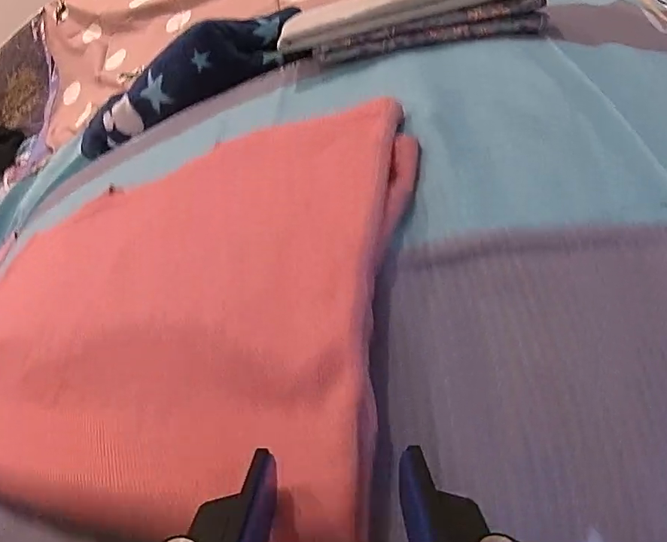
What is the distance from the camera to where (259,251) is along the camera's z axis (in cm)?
22.3

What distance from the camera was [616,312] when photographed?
149 millimetres

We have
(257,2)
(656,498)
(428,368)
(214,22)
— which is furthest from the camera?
(257,2)

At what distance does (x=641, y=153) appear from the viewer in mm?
211

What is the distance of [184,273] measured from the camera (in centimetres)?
23.7

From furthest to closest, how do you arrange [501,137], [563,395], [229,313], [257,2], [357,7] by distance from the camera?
1. [257,2]
2. [357,7]
3. [501,137]
4. [229,313]
5. [563,395]

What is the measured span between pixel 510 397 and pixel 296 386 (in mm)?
73

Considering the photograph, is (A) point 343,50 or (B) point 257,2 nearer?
(A) point 343,50

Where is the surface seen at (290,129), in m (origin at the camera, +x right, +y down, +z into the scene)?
(-0.030, -0.098, 0.308)

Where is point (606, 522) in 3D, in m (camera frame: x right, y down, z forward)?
(0.081, 0.071, 0.103)

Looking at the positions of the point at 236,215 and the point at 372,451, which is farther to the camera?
the point at 236,215

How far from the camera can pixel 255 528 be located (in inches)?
3.27

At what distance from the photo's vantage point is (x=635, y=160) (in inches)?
8.12

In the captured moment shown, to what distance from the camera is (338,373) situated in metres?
0.15

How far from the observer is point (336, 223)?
210 mm

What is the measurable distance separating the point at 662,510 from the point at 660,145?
0.688 feet

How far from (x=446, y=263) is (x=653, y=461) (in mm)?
115

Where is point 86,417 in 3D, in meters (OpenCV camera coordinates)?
(-0.120, 0.066, 0.192)

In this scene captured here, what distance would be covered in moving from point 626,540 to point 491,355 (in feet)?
0.26

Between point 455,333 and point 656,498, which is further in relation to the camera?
point 455,333

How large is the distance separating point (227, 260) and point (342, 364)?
0.10 meters

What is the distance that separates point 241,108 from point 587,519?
407 millimetres

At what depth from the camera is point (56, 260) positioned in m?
0.34
